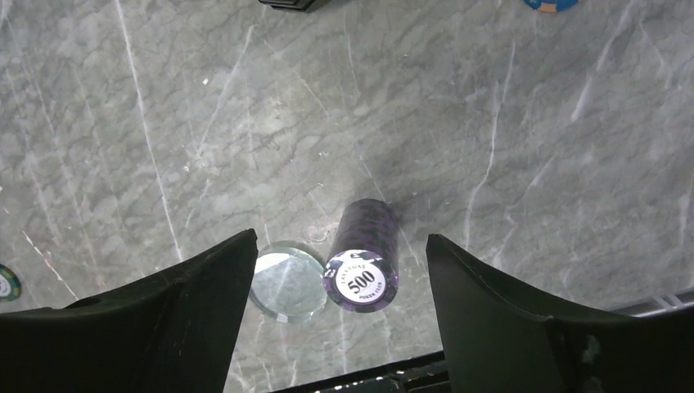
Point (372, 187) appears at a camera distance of 23.6 centimetres.
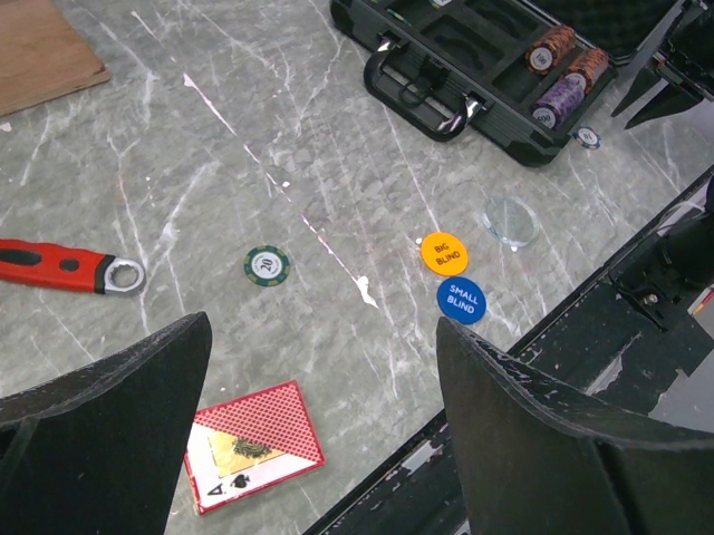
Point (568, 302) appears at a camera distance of 49.8 centimetres.
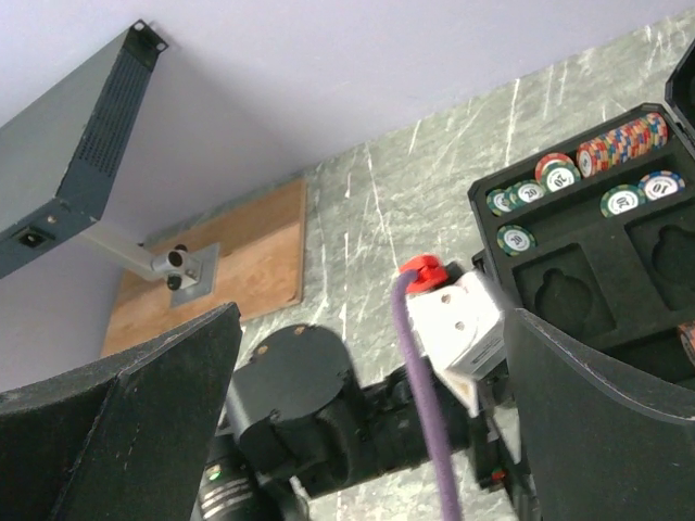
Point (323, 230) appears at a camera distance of 70.7 centimetres.
